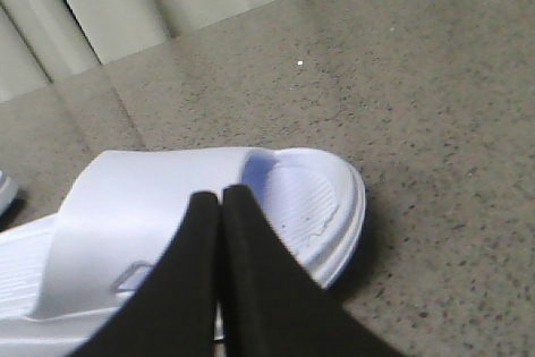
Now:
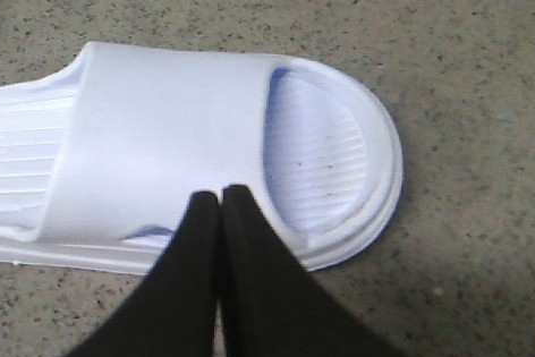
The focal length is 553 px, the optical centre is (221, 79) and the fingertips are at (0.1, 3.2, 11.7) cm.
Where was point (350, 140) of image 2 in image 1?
[323, 194]
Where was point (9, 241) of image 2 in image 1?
[17, 327]
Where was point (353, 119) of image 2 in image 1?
[325, 178]
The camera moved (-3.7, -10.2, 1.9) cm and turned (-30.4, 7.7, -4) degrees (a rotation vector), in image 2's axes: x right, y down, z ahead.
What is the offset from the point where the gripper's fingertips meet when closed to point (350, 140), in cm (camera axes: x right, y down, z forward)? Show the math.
In image 1: (323, 194)
Lens distortion: small
Without the rotation = (323, 194) rotated by (30.4, -7.7, 4) degrees = (250, -103)
Parallax in y = -103 - 140 = -243 px
Pixels from centre = -103 - 79 = -182 px
Depth = (focal length · move down - pixels from centre · move ahead) / parallax = (553 · (-10.2) - (-182) · 1.9) / (-243) = (-5640.6 - (-345.8)) / (-243) = -5294.8 / (-243) = 21.8 cm
Right of the camera = (x - centre x) · depth / focal length = (350 - 221) · 21.8 / 553 = 5.1 cm
Down from the camera = (y - centre y) · depth / focal length = (140 - 79) · 21.8 / 553 = 2.4 cm
Offset = (right, down, depth) - fingertips = (5.1, 2.4, 21.8) - (0.1, 3.2, 11.7) = (5.0, -0.8, 10.1) cm
If I closed now, would that point be between the fingertips? no
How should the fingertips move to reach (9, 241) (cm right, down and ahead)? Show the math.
In image 1: (17, 327)
Lens distortion: small
Without the rotation = (17, 327) rotated by (30.4, -7.7, 4) degrees = (-60, 6)
Parallax in y = 6 - 241 = -235 px
Pixels from centre = 6 - 79 = -73 px
Depth = (focal length · move down - pixels from centre · move ahead) / parallax = (553 · (-10.2) - (-73) · 1.9) / (-235) = (-5640.6 - (-138.7)) / (-235) = -5501.9 / (-235) = 23.4 cm
Right of the camera = (x - centre x) · depth / focal length = (9 - 221) · 23.4 / 553 = -9.0 cm
Down from the camera = (y - centre y) · depth / focal length = (241 - 79) · 23.4 / 553 = 6.9 cm
Offset = (right, down, depth) - fingertips = (-9.0, 6.9, 23.4) - (0.1, 3.2, 11.7) = (-9.1, 3.7, 11.7) cm
If I closed now, would that point be between the fingertips? no
